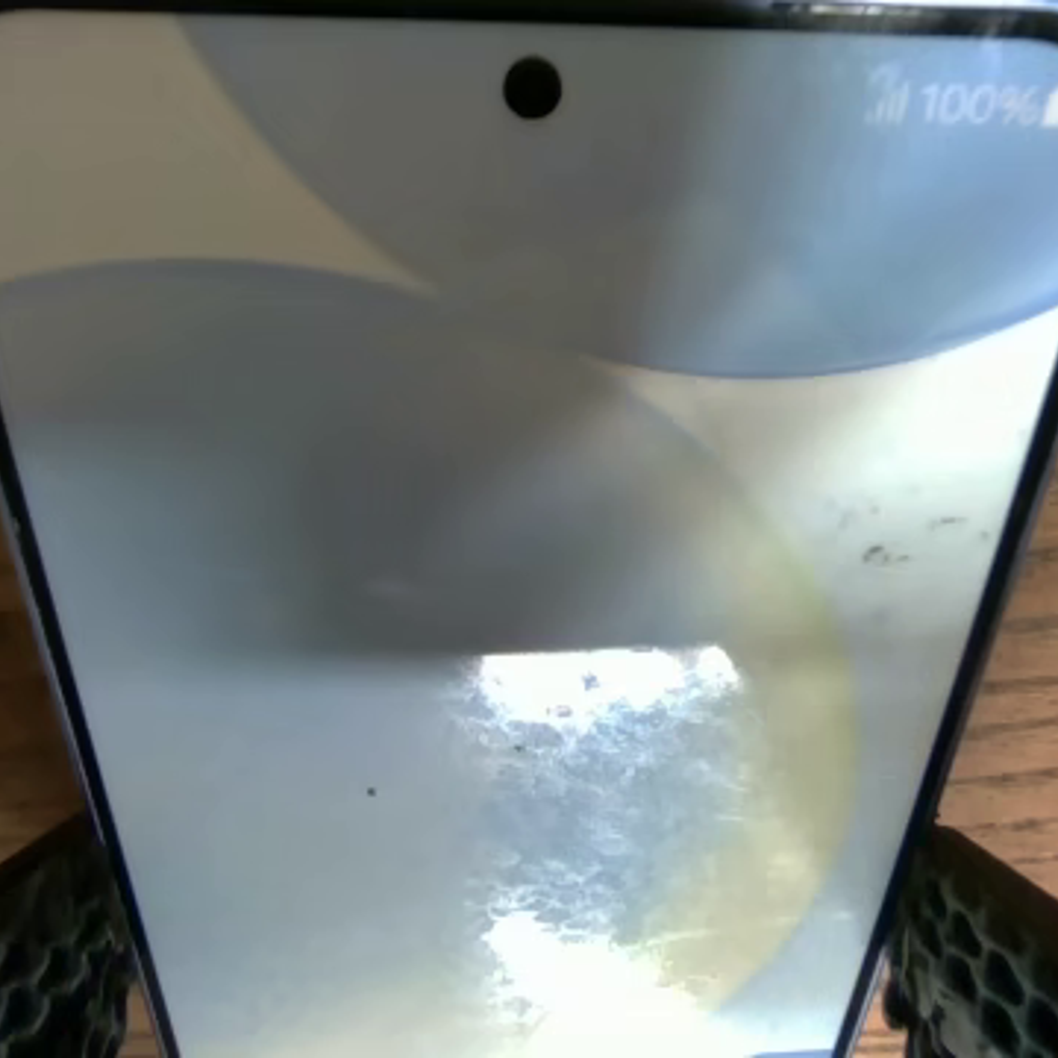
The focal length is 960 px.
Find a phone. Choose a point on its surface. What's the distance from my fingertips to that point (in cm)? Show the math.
Where the fingertips would meet: pixel (525, 869), depth ~ 9.5 cm
Phone: pixel (521, 324), depth ~ 6.2 cm
Forward = object depth - fingertip depth = 6.2 - 9.5 = -3.3 cm
Right of the fingertips ~ 0.0 cm
Down from the fingertips ~ -4.7 cm
Straight-line distance = sqrt(forward**2 + right**2 + down**2) = sqrt((-3.3)**2 + 0.0**2 + (-4.7)**2) = 5.7 cm
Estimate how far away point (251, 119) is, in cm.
5.5
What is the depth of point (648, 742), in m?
0.08
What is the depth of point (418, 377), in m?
0.06
